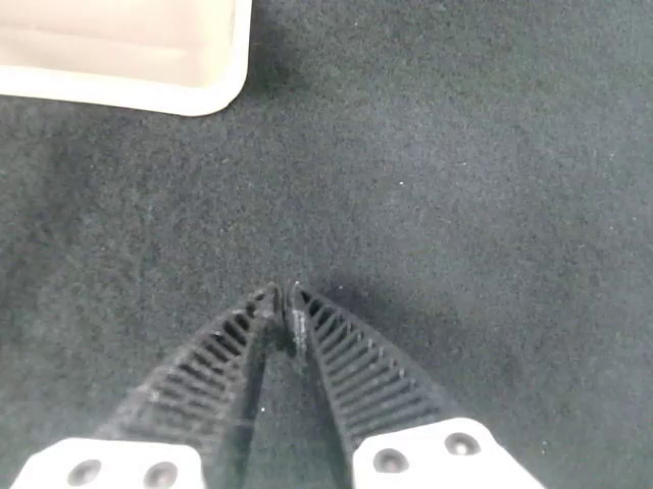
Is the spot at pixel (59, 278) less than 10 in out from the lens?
yes

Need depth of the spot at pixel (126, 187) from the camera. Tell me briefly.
5.4 in from the camera.

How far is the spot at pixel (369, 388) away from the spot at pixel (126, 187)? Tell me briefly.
About 3.6 in, straight-line.

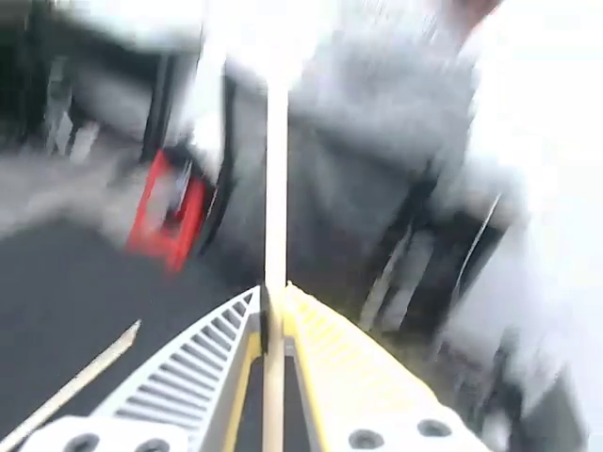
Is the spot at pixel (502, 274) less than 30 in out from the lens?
no

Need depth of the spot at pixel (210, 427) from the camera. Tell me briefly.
3.1 in from the camera.

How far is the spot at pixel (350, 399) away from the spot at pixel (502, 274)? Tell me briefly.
About 70.6 in, straight-line.

